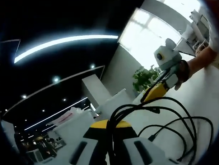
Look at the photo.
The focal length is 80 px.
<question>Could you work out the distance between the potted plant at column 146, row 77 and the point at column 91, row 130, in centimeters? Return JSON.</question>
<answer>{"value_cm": 90.6}</answer>
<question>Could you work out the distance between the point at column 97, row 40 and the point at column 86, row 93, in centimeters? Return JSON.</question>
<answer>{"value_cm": 233.6}</answer>
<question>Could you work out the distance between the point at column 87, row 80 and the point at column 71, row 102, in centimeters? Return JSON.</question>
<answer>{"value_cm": 236.7}</answer>
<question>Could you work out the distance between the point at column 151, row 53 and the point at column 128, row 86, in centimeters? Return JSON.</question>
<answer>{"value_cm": 177.6}</answer>
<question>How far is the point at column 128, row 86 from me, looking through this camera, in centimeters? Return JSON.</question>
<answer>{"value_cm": 335.2}</answer>
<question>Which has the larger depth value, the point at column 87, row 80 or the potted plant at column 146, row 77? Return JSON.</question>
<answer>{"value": "point at column 87, row 80"}</answer>
